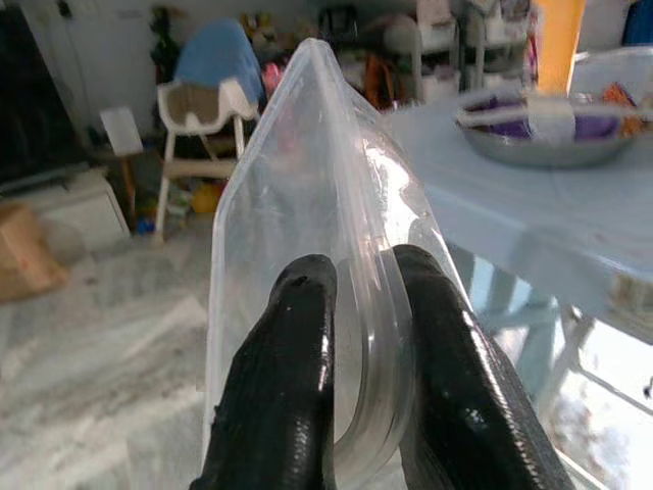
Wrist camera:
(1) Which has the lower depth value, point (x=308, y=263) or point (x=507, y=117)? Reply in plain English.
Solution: Point (x=308, y=263) is closest.
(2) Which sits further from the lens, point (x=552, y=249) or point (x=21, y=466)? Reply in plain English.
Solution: Point (x=21, y=466).
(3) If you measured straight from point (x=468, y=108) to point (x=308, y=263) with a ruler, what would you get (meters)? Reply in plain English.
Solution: approx 0.401 m
